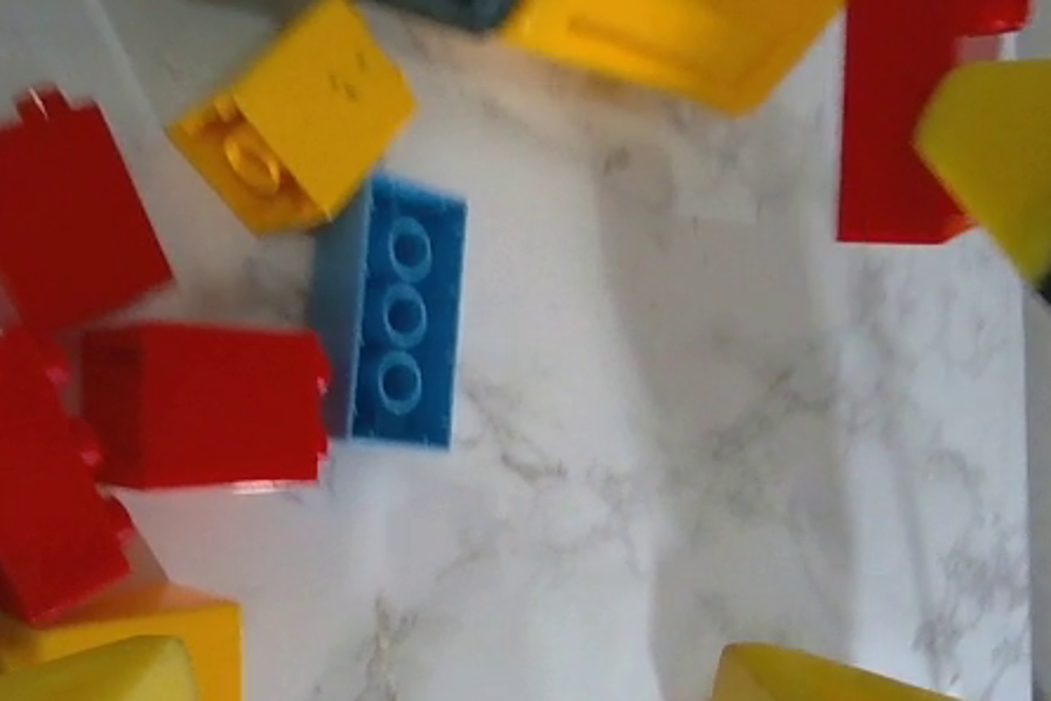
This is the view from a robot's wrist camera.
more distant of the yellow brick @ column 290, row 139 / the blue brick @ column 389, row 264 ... blue brick
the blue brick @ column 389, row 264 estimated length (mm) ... 62
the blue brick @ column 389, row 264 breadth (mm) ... 36
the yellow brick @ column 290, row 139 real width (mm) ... 32
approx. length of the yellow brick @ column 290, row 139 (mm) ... 49
